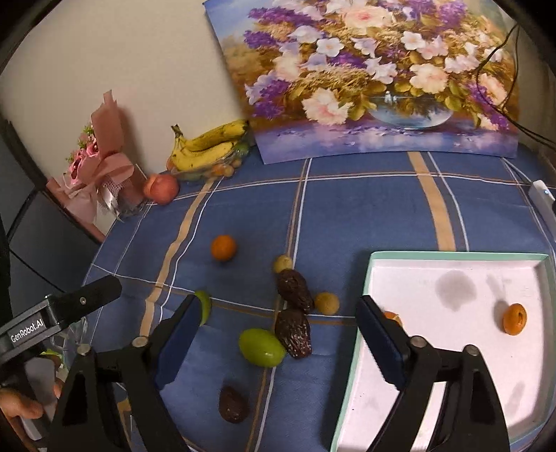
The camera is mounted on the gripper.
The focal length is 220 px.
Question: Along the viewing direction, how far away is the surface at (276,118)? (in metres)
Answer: ~0.37 metres.

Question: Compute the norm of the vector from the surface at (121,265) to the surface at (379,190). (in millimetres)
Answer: ~559 millimetres.

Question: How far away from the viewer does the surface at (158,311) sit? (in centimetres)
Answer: ~29 centimetres.

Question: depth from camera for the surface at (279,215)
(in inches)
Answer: ~13 inches.

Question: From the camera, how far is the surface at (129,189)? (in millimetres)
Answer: ~484 millimetres.

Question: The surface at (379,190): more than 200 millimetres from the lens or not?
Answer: Yes.

